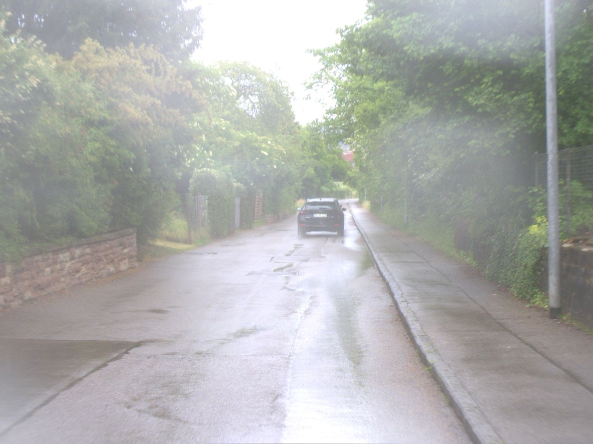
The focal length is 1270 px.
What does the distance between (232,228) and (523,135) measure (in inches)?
1172

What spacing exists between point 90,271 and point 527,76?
784cm

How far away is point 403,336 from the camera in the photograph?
47.8 ft

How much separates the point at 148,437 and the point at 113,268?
14.6m

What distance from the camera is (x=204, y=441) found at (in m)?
8.11

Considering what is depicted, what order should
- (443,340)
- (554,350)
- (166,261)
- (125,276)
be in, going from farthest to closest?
(166,261) > (125,276) > (443,340) > (554,350)

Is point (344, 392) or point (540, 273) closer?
point (344, 392)

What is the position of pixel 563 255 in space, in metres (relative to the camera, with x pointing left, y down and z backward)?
(-2.95, 0.36, -14.02)

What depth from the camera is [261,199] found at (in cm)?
5900

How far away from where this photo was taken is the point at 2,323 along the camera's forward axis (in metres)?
15.3

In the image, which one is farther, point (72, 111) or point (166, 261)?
point (166, 261)

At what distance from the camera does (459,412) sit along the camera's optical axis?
9085 millimetres

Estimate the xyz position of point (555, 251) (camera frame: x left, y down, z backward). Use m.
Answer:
(-3.08, 0.35, -15.16)

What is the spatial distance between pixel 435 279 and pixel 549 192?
16.5ft

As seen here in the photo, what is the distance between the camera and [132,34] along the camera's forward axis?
25.3 m

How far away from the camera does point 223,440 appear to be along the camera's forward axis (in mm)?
8095

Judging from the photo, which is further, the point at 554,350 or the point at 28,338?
the point at 28,338

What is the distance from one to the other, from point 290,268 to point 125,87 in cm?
710

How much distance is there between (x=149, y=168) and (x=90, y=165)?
3938 millimetres

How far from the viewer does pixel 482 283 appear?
2045cm

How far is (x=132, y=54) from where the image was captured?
77.0 ft

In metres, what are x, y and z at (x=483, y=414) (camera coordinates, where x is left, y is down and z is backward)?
(-1.25, 1.28, -8.47)

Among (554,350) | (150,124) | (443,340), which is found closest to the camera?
(554,350)
